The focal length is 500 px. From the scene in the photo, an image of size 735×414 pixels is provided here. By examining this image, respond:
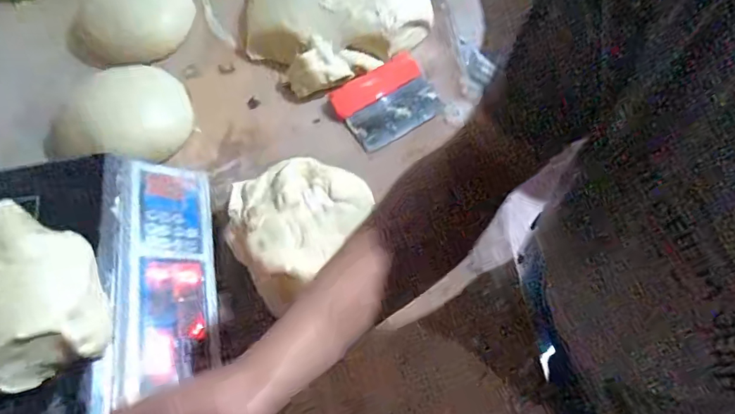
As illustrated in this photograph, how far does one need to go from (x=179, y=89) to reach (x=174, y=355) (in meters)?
0.39

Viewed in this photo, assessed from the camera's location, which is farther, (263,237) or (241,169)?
(241,169)

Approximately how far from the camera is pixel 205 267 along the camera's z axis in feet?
1.98

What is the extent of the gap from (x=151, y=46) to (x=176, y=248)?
0.43m

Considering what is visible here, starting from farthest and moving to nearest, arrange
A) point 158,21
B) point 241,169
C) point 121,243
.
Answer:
point 158,21 → point 241,169 → point 121,243

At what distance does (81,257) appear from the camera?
1.629 feet

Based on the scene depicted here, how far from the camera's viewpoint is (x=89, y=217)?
54.6 cm

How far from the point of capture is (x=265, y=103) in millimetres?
753

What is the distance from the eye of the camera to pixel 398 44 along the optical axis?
2.425 feet

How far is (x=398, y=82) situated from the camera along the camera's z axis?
72.8 cm

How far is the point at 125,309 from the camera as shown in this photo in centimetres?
53.0

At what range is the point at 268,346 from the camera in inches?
12.05

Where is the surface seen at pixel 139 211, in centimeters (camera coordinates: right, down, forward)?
(-26.6, 0.5, 57.7)

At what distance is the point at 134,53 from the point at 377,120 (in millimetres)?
447

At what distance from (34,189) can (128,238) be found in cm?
11.7

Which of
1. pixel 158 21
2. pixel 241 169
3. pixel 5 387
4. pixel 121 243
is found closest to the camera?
pixel 5 387

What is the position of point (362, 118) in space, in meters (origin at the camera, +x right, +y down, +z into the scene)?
(-0.008, -0.127, 0.714)

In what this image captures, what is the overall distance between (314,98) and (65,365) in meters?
0.46

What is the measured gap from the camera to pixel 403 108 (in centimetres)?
71.8

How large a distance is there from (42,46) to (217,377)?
31.11 inches

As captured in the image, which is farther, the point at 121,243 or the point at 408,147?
the point at 408,147

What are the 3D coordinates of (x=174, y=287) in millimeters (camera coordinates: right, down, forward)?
(-221, 92, 568)

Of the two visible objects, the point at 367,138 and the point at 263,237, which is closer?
the point at 263,237
